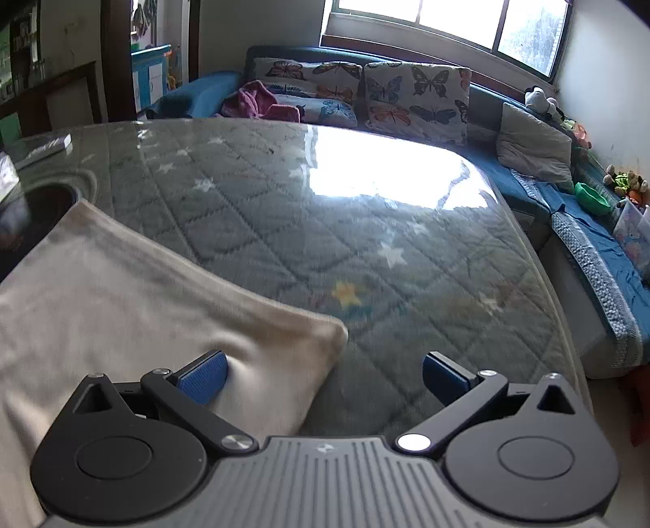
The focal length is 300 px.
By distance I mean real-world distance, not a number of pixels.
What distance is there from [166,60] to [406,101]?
2.79 metres

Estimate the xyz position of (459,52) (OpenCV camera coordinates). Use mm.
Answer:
(1051, -1822, 1680)

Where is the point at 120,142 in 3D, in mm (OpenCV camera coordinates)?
(-319, -216, 345)

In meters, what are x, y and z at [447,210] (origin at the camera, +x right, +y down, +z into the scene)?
(0.128, -0.076, 0.294)

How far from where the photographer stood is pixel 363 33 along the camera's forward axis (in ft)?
5.51

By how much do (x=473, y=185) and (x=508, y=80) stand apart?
2483 mm

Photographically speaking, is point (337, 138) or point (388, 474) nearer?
point (388, 474)

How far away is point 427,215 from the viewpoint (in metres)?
0.28

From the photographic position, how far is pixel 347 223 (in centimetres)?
25.3

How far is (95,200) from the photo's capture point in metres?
0.24

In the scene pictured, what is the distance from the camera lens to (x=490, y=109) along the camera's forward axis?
1397 mm

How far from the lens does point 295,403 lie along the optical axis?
0.14m

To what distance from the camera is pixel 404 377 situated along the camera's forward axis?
16.2 cm

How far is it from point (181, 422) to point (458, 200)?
0.34 m

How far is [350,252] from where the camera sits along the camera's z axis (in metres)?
0.23

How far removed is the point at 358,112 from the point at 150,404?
1.67 metres

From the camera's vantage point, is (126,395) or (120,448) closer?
(120,448)

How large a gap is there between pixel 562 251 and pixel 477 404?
1.48 metres

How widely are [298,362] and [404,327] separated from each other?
7.2 cm

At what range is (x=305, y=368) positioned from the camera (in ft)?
0.52

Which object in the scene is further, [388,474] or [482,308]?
[482,308]

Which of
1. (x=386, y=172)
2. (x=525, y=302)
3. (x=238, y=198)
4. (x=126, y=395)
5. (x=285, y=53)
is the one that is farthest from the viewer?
(x=285, y=53)

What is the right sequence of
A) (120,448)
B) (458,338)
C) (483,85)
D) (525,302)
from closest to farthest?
(120,448) < (458,338) < (525,302) < (483,85)
